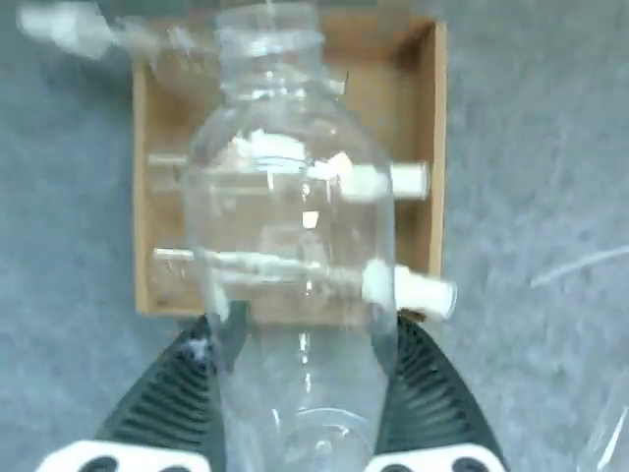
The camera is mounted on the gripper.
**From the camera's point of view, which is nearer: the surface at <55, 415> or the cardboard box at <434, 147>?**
cardboard box at <434, 147>

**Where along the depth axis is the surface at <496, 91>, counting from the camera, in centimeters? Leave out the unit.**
26.0

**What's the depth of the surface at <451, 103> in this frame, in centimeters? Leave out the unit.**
26.1

